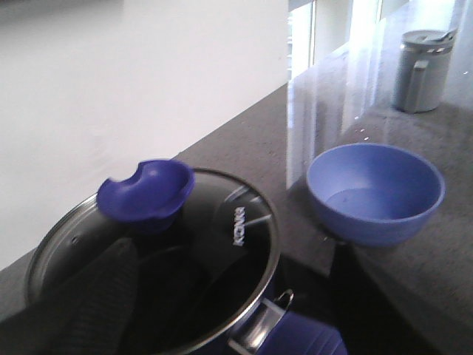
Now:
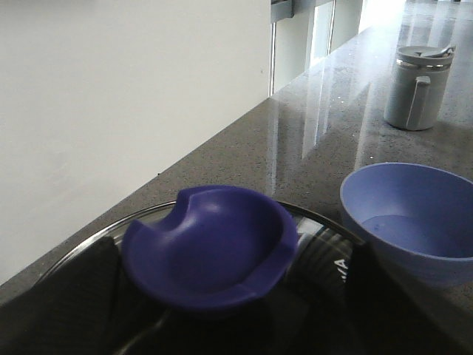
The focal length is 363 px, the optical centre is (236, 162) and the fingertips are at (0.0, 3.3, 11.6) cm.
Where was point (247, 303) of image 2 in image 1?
[151, 219]
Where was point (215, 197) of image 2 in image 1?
[157, 166]
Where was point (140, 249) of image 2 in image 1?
[107, 194]
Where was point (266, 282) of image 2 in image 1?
[167, 211]
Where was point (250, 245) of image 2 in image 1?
[168, 193]
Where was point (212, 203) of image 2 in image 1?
[155, 170]
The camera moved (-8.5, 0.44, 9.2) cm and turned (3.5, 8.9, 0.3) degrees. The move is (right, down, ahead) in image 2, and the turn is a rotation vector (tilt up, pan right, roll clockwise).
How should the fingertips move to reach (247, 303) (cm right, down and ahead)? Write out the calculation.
Same point in image 1: (151, 219)
Lens distortion: small
With the camera's turn undone = (151, 219) rotated by (-3.5, -8.9, -0.3) degrees = (88, 246)
Parallax in x = 88 - 247 = -159 px
Pixels from centre = 88 - 236 = -148 px
Depth = (focal length * move right - pixels from centre * move ahead) / parallax = (363 * (-8.5) - (-148) * 9.2) / (-159) = (-3085.5 - (-1361.6)) / (-159) = -1723.9 / (-159) = 10.8 cm
Right of the camera = (x - centre x) * depth / focal length = (247 - 236) * 10.8 / 363 = 0.3 cm
Down from the camera = (y - centre y) * depth / focal length = (303 - 162) * 10.8 / 363 = 4.2 cm
From the fingertips = (right, down, depth) - fingertips = (0.3, 4.2, 10.8) - (0.0, 3.3, 11.6) = (0.3, 0.9, -0.8) cm
Would closing now pinch that exact spot? yes
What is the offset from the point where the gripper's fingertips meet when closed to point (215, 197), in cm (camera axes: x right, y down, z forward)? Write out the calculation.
Same point in image 1: (157, 166)
Lens distortion: small
With the camera's turn undone = (157, 166) rotated by (-3.5, -8.9, -0.3) degrees = (95, 190)
Parallax in x = 95 - 215 = -120 px
Pixels from centre = 95 - 236 = -141 px
Depth = (focal length * move right - pixels from centre * move ahead) / parallax = (363 * (-8.5) - (-141) * 9.2) / (-120) = (-3085.5 - (-1297.2)) / (-120) = -1788.3 / (-120) = 14.9 cm
Right of the camera = (x - centre x) * depth / focal length = (215 - 236) * 14.9 / 363 = -0.9 cm
Down from the camera = (y - centre y) * depth / focal length = (197 - 162) * 14.9 / 363 = 1.4 cm
From the fingertips = (right, down, depth) - fingertips = (-0.9, 1.4, 14.9) - (0.0, 3.3, 11.6) = (-0.9, -1.9, 3.3) cm
Would closing now pinch that exact spot? no
